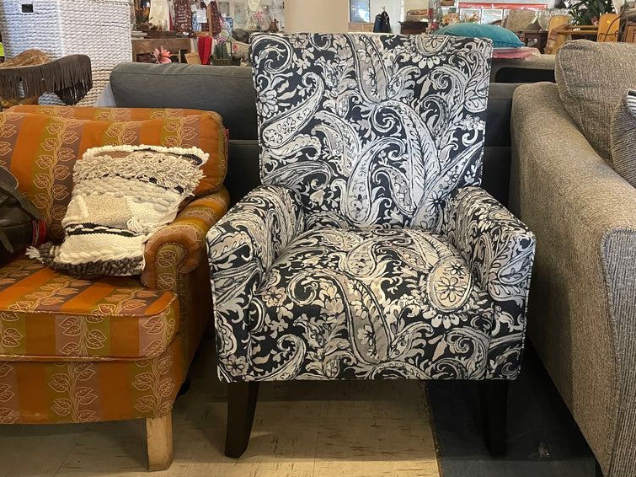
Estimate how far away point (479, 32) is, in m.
2.289
